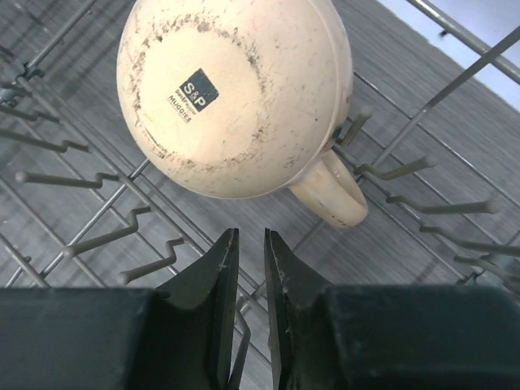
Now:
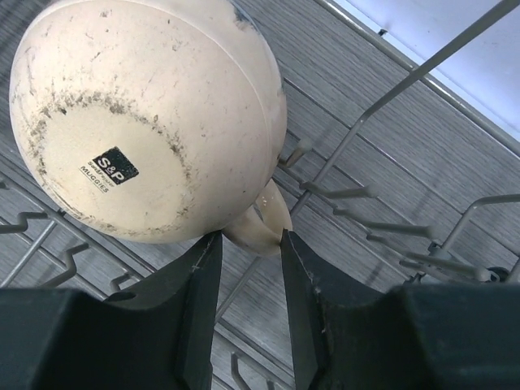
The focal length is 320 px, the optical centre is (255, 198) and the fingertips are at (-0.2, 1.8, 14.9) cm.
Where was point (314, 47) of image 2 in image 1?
[370, 45]
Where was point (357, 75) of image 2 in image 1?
[413, 73]
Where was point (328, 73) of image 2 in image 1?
[382, 71]
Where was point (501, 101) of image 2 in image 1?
out of view
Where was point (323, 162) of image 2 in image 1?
[381, 151]
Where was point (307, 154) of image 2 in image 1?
[364, 142]
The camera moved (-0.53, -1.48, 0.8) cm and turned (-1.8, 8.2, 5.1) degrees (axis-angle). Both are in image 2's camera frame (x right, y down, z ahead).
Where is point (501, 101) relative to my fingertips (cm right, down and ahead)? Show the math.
In image 1: out of view, so can't triangulate
Depth by eye ≈ 23.8 cm
Right of the camera ≈ 18.6 cm
Down from the camera ≈ -7.3 cm
Offset = (right, down, depth) − fingertips = (18.6, -7.3, 23.8) − (-0.2, 1.8, 14.9) = (18.8, -9.1, 8.9) cm
Between the fingers? no
